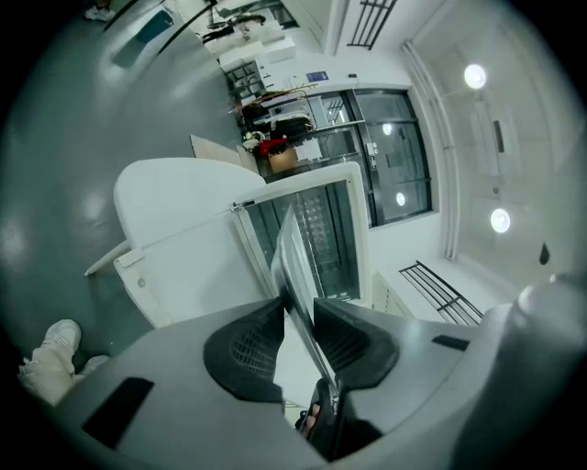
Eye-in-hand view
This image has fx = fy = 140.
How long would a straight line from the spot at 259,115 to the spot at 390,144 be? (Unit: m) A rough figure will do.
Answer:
3.0 m
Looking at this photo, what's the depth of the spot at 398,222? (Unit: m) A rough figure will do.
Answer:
3.0 m
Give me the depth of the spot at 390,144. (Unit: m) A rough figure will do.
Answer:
2.5 m
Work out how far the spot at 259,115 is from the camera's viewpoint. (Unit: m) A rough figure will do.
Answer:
2.3 m
